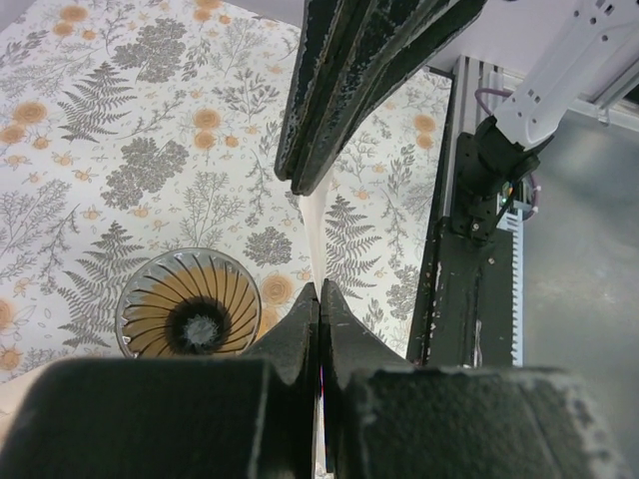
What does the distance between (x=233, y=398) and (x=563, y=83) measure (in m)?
0.478

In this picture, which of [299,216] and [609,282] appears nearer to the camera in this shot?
[299,216]

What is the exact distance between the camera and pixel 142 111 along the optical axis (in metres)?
0.576

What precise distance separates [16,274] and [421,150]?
0.580 metres

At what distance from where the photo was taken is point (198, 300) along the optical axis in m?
0.364

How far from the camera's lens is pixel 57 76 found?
57.6 cm

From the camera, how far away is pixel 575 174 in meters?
0.673

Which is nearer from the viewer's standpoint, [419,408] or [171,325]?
[419,408]

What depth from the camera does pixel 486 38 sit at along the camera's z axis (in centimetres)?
72.6

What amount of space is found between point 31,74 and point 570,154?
2.900ft

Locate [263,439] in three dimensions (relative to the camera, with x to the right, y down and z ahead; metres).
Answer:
(-0.006, 0.019, 0.038)

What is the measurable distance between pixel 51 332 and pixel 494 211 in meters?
0.599

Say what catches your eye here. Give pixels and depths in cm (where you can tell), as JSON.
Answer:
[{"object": "dripper", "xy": [189, 315], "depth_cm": 36.5}, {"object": "filter", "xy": [310, 235]}]

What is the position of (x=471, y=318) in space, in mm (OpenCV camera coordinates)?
(195, 104, 519)

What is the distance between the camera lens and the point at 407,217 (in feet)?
1.894

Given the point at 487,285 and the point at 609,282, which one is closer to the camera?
the point at 487,285

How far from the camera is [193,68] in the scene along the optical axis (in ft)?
2.065

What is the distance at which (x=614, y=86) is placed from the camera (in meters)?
0.742
